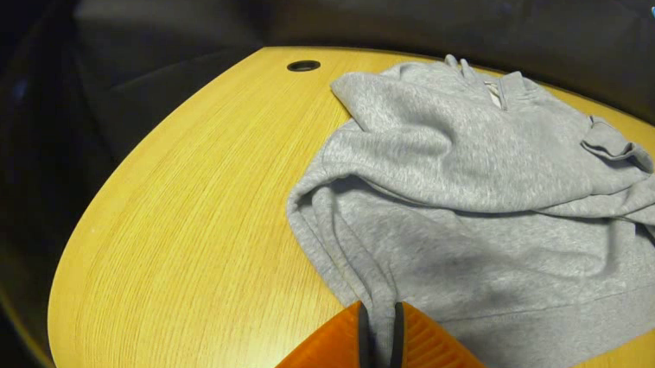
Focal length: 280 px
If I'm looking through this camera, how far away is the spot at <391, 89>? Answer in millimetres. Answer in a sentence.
Seen from the camera, the spot at <391, 89> lies at a depth of 248 millimetres.
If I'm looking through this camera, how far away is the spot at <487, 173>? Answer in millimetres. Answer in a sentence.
Seen from the camera, the spot at <487, 173> lies at a depth of 178 millimetres.
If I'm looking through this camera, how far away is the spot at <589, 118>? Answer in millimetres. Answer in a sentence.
Seen from the camera, the spot at <589, 118> lies at a depth of 243 millimetres.
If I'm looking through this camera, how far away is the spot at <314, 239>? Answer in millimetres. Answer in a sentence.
Seen from the camera, the spot at <314, 239> lies at a depth of 173 millimetres.
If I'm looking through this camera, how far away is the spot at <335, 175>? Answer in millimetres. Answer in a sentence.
Seen from the camera, the spot at <335, 175> lies at a depth of 193 millimetres.
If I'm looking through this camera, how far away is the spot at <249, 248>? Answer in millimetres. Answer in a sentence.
Seen from the camera, the spot at <249, 248> lies at a depth of 182 millimetres.
